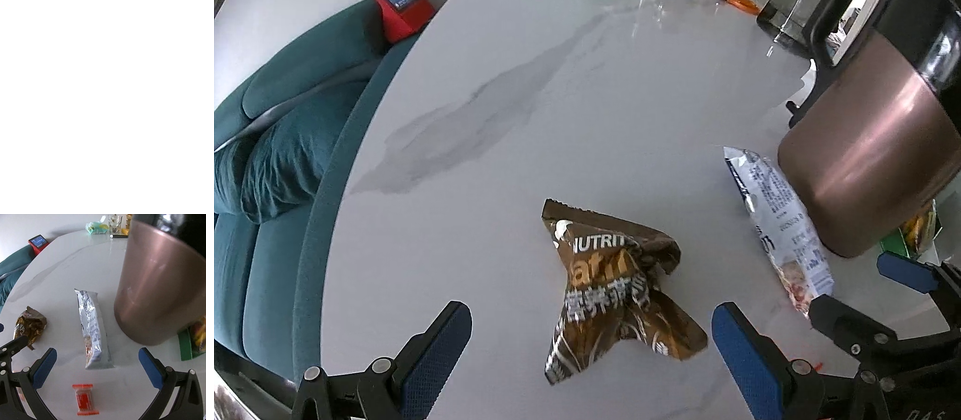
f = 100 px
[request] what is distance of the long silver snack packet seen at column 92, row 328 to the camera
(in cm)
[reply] ~14.9 cm.
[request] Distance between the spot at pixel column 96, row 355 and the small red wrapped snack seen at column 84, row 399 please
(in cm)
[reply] ~7.8 cm.
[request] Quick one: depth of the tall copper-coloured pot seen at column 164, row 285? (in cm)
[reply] ~6.2 cm.
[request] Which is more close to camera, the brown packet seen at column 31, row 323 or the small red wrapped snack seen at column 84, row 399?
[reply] The small red wrapped snack.
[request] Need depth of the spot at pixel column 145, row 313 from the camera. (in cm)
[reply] ~10.0 cm.
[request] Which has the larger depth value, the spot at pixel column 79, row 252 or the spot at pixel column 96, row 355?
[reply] The spot at pixel column 79, row 252.
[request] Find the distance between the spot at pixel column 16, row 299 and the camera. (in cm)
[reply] ~21.1 cm.
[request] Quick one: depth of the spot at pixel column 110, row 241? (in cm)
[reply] ~36.4 cm.
